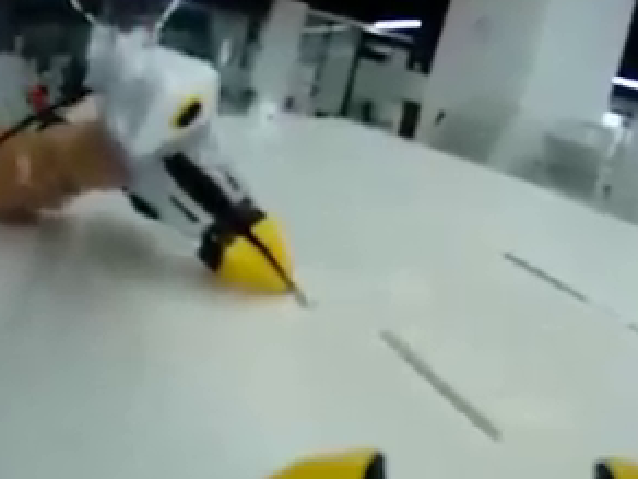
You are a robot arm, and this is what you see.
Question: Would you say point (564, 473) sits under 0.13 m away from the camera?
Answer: no

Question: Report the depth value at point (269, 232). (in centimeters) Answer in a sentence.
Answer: Point (269, 232) sits 32.1 cm from the camera.

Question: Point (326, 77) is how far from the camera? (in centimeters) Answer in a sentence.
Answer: In camera coordinates, point (326, 77) has a depth of 502.0 cm.

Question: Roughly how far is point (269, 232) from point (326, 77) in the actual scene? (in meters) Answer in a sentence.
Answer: From point (269, 232) to point (326, 77) it is 5.033 m.

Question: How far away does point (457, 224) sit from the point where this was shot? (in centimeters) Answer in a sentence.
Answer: From the viewpoint of this photo, point (457, 224) is 54.0 cm away.

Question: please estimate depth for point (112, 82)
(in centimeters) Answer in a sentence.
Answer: Looking through the camera, point (112, 82) is about 25.9 cm away.

